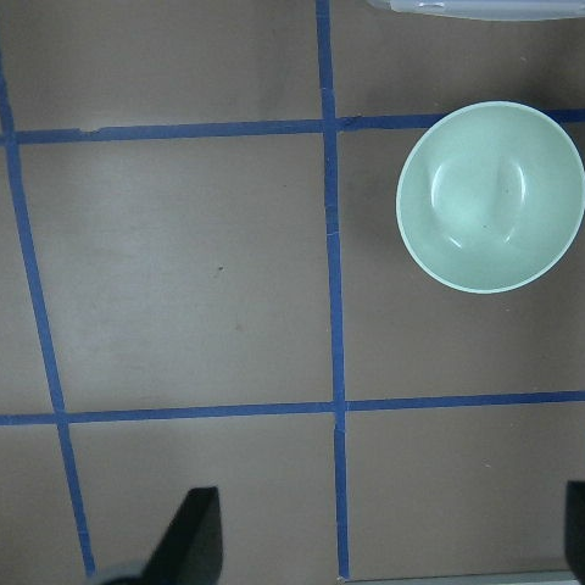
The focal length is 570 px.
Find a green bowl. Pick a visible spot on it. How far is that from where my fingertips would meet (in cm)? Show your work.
Where the fingertips would meet: at (389, 496), depth ≈ 16.0 cm
Green bowl: at (492, 188), depth ≈ 45.1 cm
Forward = object depth − fingertip depth = 45.1 − 16.0 = 29.1 cm
Right of the fingertips ≈ 10.4 cm
Down from the fingertips ≈ -14.1 cm
Total distance = √(forward² + right² + down²) = √(29.1² + 10.4² + (-14.1)²) = 34.0 cm
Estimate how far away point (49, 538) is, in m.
0.536
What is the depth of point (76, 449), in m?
0.510
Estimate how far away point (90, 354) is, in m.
0.484
